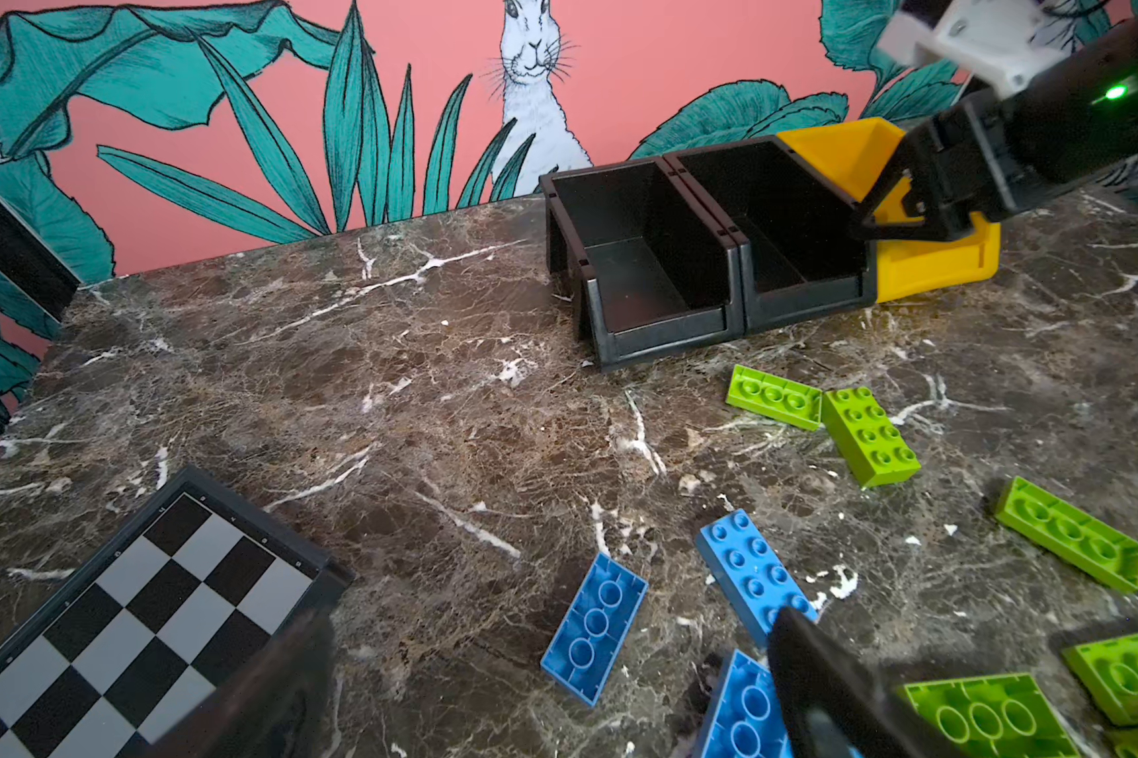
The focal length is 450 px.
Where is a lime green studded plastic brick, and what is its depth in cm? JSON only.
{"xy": [992, 714], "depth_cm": 21.1}
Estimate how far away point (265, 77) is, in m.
0.415
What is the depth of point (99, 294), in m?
0.446
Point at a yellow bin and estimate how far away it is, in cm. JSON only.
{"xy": [846, 150], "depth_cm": 45.9}
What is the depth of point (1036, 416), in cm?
33.1
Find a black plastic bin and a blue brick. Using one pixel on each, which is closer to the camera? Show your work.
Black plastic bin: at (644, 254), depth ~ 45.3 cm
Blue brick: at (595, 626), depth ~ 24.6 cm
Comparison: 24.6 < 45.3
Closer to the camera: blue brick
